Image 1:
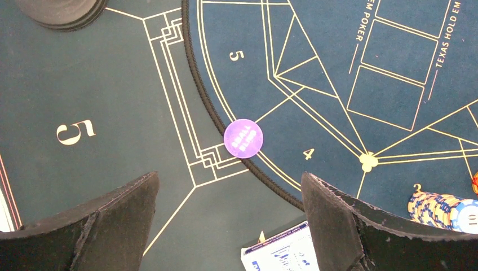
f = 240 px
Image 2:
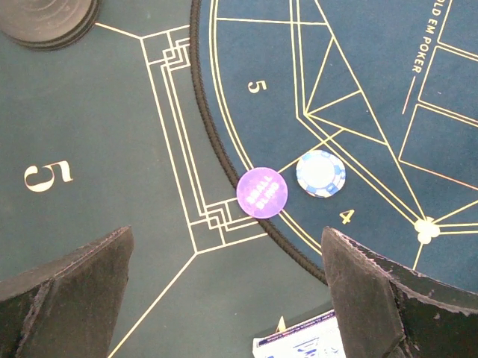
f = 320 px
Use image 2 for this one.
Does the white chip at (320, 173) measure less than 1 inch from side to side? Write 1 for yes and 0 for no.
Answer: 0
